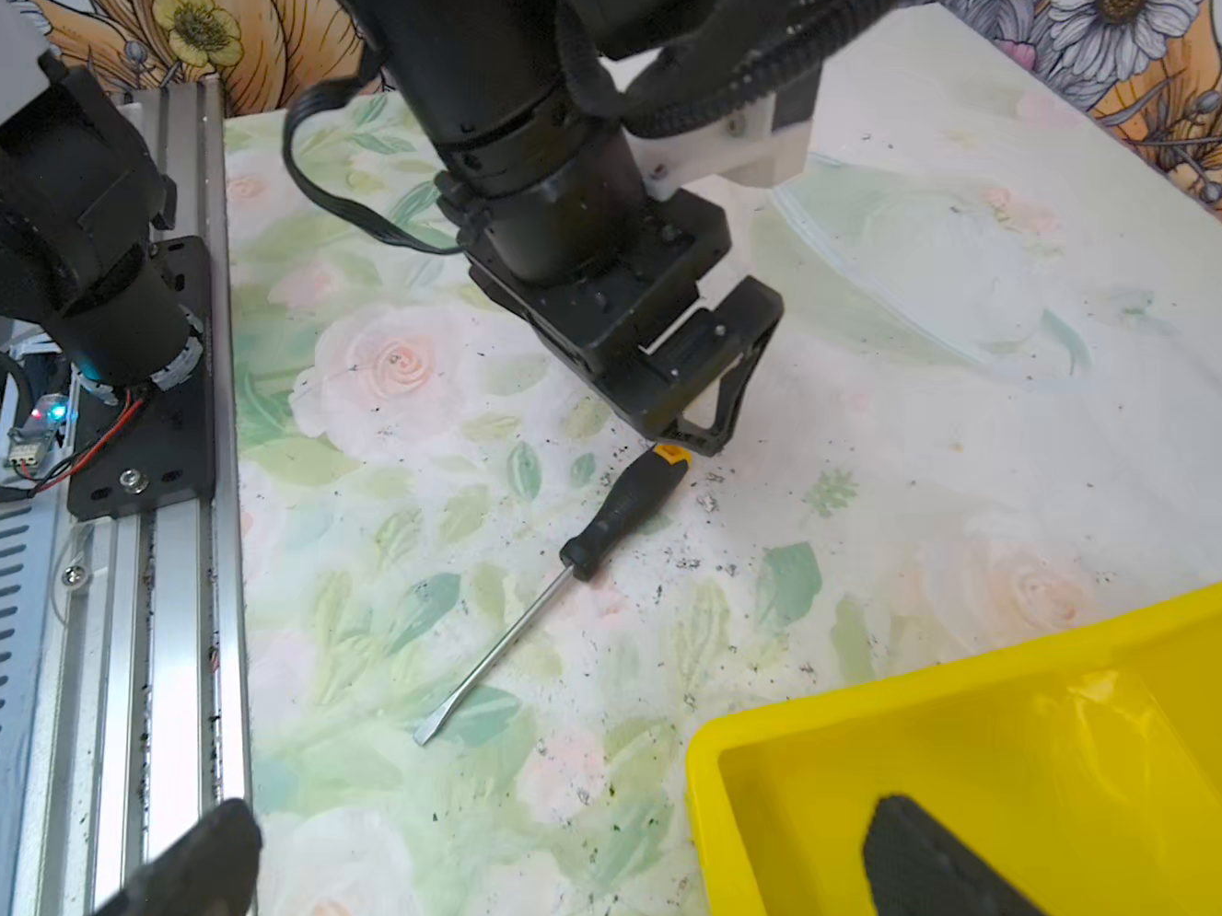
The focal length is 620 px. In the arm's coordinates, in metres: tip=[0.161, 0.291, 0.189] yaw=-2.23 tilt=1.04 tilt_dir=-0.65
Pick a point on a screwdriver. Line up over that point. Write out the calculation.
Screwdriver: pixel (594, 538)
Spot straight below the gripper: (560, 871)
Offset right in the image ≈ 0.016 m
Offset up in the image ≈ 0.129 m
Image right, in the arm's axes = (cos(yaw), sin(yaw)) = (cos(-2.23), sin(-2.23)) = (-0.612, -0.790)
Image up, in the arm's axes = (-sin(yaw), cos(yaw)) = (0.790, -0.612)
Move = offset right × image right + offset up × image up = 0.016 × (-0.612, -0.790) + 0.129 × (0.790, -0.612) = (0.092, -0.092) m
Target = tip + move = (0.161, 0.291) + (0.092, -0.092) = (0.253, 0.199) m
Length of the move = √(0.092² + (-0.092)²) = 0.130 m
Lined up to begin with (within 0.02 m)? 0.130 ≥ 0.02, so no
